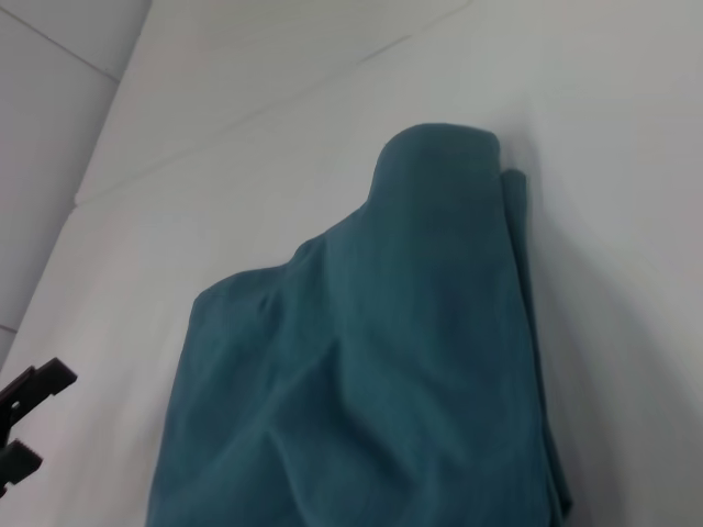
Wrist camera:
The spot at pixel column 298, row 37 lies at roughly 59.7 cm from the camera.
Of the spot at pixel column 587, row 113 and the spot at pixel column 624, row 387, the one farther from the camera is the spot at pixel column 587, row 113.
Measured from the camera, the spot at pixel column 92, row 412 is 58.1 cm away.
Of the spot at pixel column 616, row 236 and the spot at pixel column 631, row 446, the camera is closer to the spot at pixel column 631, row 446.
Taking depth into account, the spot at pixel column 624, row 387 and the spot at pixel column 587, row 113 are 13.6 cm apart.
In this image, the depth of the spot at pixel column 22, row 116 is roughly 91.5 cm.
